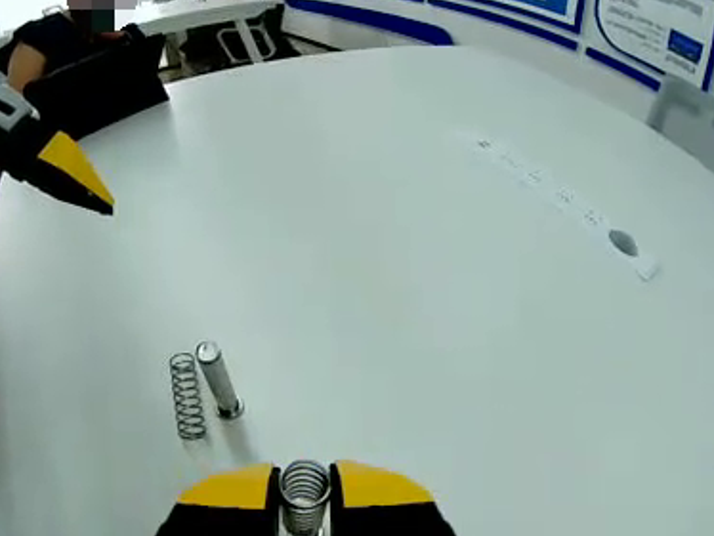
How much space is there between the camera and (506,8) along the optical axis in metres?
1.94

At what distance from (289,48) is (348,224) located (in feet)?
8.32

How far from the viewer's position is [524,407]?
222 millimetres

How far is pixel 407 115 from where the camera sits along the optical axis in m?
0.53

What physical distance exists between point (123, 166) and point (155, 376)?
0.31 metres

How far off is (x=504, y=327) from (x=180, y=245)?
10.20 inches

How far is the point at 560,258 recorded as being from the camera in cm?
32.8

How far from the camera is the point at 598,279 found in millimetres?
311

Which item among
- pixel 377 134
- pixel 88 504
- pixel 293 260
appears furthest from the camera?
pixel 377 134

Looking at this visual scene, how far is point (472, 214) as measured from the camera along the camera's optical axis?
0.36 m

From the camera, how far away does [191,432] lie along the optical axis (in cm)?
19.4

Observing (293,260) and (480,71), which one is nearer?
(293,260)

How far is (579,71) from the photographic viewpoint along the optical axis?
5.789ft

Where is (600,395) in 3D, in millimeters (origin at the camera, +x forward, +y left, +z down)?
(228, -168, 84)

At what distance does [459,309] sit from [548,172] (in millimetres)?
277

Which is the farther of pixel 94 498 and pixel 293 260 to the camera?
pixel 293 260

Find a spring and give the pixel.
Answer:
[302,500]

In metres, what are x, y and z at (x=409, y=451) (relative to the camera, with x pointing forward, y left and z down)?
(0.200, -0.030, 0.098)
